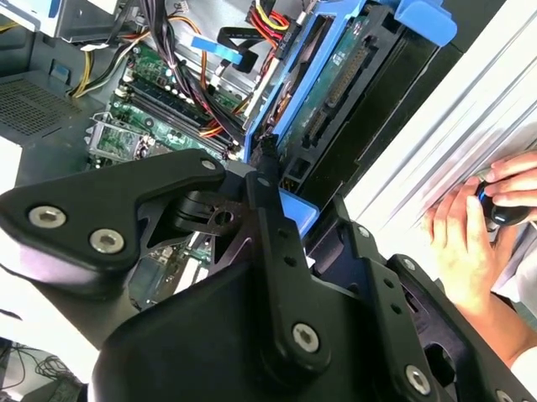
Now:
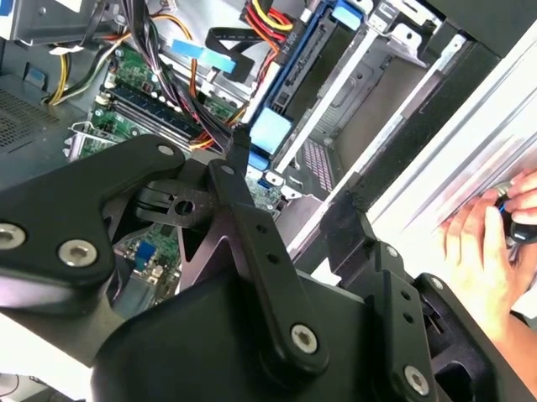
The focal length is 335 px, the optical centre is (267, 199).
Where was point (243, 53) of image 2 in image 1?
[249, 48]
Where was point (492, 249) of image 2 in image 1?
[473, 233]
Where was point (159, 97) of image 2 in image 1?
[172, 90]
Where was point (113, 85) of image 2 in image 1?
[130, 78]
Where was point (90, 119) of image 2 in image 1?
[108, 110]
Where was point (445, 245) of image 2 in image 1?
[432, 229]
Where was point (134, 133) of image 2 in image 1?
[149, 124]
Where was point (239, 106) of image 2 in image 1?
[243, 98]
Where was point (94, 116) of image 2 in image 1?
[112, 107]
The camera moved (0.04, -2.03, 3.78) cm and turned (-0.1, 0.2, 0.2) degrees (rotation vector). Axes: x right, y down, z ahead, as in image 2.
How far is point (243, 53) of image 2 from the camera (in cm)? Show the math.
Same point in image 1: (249, 48)
Lens distortion: small
With the camera's turn undone = (249, 48) rotated by (0.1, -0.2, -0.2) degrees = (247, 47)
Disparity in y = 47 - 53 = -6 px, too small to triangulate
Depth ≈ 34.4 cm
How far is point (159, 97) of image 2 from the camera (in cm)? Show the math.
Same point in image 1: (172, 90)
Lens distortion: small
With the camera's turn undone = (172, 90) rotated by (0.1, -0.2, -0.2) degrees = (170, 90)
Disparity in x = 170 - 159 = 11 px
Pixels from centre = 170 - 267 = -97 px
Depth = (focal length × move right - pixels from centre × move ahead) / disparity = (335 × 0.04 - (-97) × 3.78) / 11 = (13.4 - (-366.66)) / 11 = 380.06 / 11 = 34.6 cm
